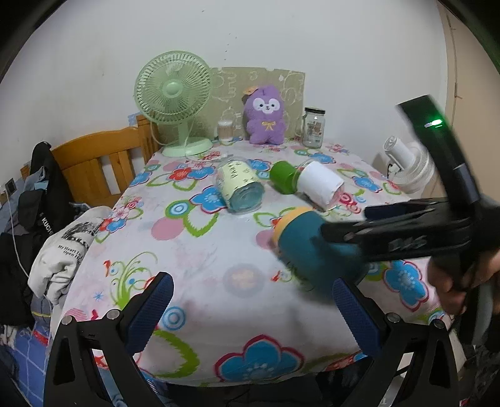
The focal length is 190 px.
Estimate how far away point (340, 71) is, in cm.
55.7
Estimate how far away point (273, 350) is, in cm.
14.6
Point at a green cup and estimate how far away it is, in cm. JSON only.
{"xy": [282, 172], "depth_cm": 34.4}
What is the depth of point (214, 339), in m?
0.154
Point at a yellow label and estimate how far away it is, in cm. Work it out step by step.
Position in the image: (237, 174)
Edge pixels: (218, 188), (250, 167)
Size in the image = sqrt((250 - 218)**2 + (188 - 167)**2) = 38 px
True size ~ 6.0 cm
Depth = focal length * true size / size in the image = 190 * 6.0 / 38 = 30.0 cm
